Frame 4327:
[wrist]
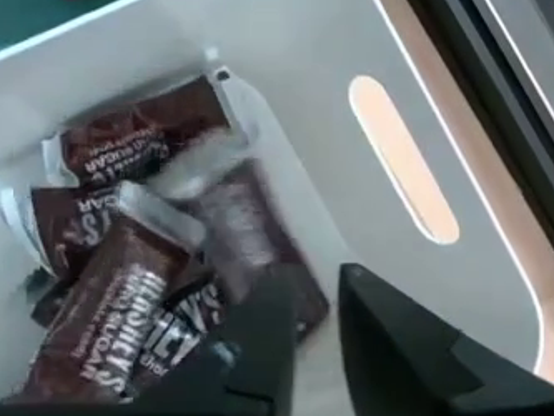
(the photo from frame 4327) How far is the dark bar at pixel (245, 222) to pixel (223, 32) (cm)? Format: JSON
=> {"value_cm": 7}
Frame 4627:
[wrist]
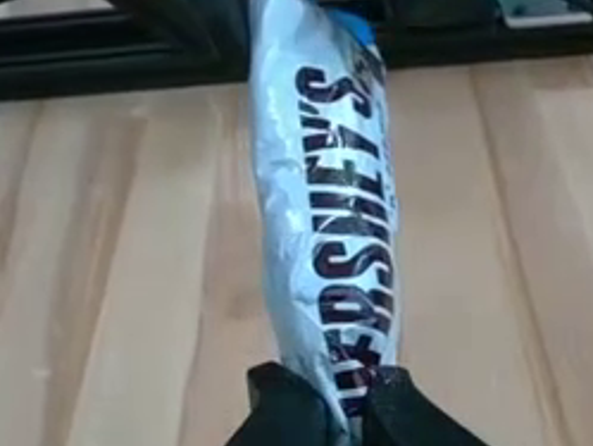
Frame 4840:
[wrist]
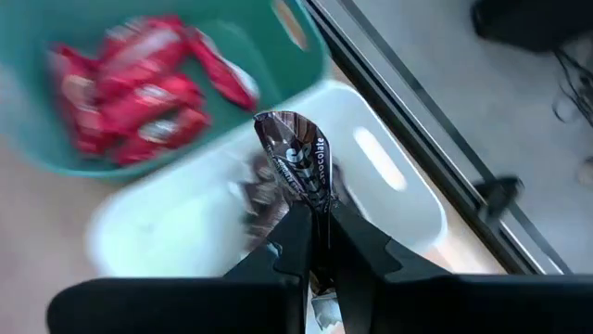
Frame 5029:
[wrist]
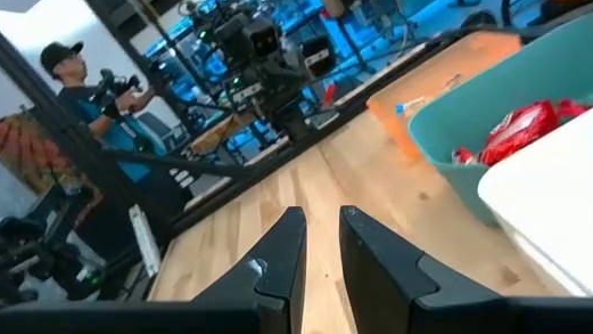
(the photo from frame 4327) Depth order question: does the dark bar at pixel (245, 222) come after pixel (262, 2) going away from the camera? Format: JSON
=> {"value": true}
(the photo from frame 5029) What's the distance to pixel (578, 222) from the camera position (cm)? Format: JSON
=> {"value_cm": 25}
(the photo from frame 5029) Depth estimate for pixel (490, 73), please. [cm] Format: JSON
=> {"value_cm": 37}
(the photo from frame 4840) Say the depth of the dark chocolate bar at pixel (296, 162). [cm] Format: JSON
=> {"value_cm": 11}
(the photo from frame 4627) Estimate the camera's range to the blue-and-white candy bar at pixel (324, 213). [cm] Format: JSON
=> {"value_cm": 10}
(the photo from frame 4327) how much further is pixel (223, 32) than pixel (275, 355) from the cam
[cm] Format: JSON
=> {"value_cm": 10}
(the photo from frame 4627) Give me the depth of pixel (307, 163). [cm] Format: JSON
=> {"value_cm": 10}
